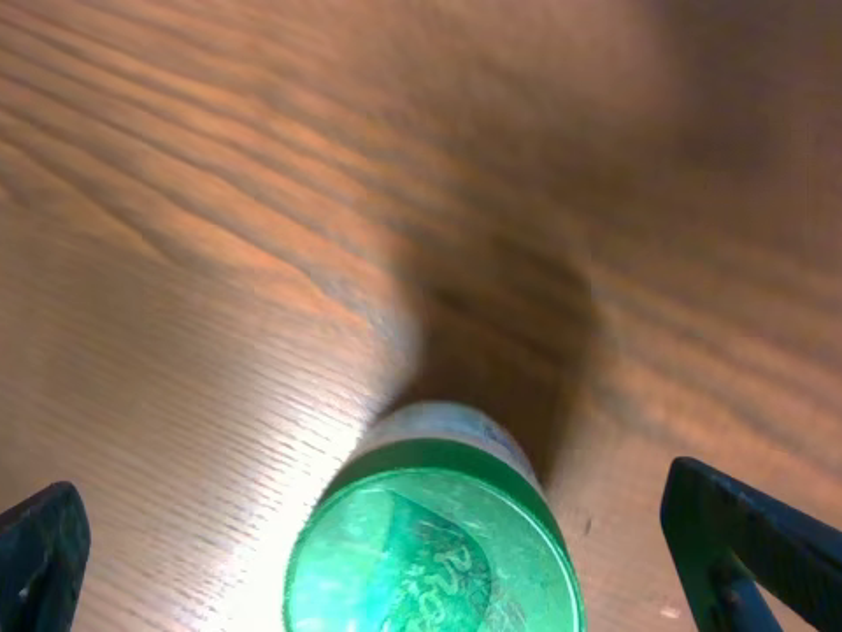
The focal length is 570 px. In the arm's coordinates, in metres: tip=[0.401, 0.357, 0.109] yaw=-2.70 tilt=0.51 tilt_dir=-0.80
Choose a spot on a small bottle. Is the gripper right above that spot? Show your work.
Small bottle: at (430, 552)
Where the gripper would land: (387, 477)
Gap right in the picture ≈ 0.010 m
Gap up in the picture ≈ -0.016 m
Picture right, in the arm's axes = (cos(yaw), sin(yaw)) = (cos(-2.70), sin(-2.70)) = (-0.904, -0.427)
Picture up, in the arm's axes = (-sin(yaw), cos(yaw)) = (0.427, -0.904)
Move = gap right · picture right + gap up · picture up = 0.010 · (-0.904, -0.427) + (-0.016) · (0.427, -0.904) = (-0.016, 0.010) m
New position = tip + move = (0.401, 0.357) + (-0.016, 0.010) = (0.385, 0.367) m
Length of the move = √((-0.016)² + 0.010²) = 0.019 m
Lined up (within 0.02 m)? 0.019 < 0.02, so yes
